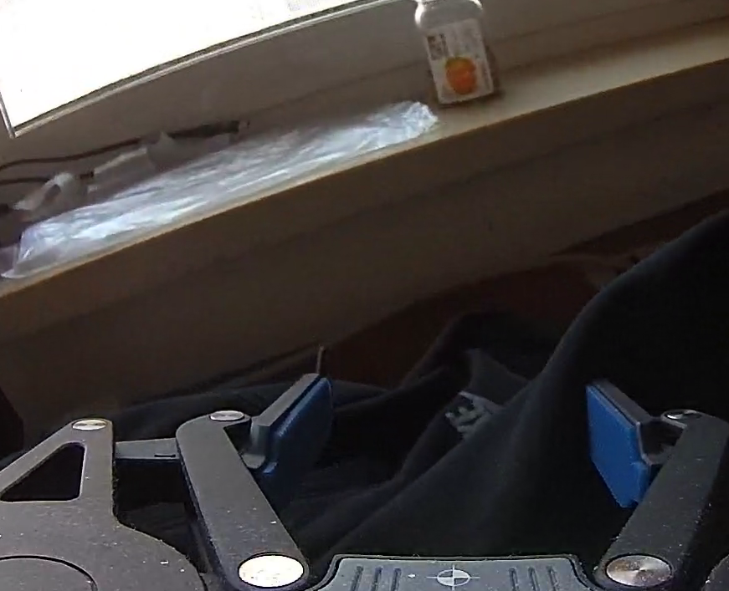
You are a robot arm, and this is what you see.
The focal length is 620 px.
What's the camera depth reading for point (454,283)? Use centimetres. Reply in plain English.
I'd say 40.2 centimeters.
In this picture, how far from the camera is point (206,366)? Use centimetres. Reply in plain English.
It's 38.1 centimeters away.
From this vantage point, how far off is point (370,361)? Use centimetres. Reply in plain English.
36.3 centimeters from the camera.
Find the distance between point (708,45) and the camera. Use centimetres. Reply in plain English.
Roughly 37.2 centimeters from the viewpoint.
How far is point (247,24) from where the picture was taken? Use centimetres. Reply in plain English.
It's roughly 42.5 centimeters from the lens.
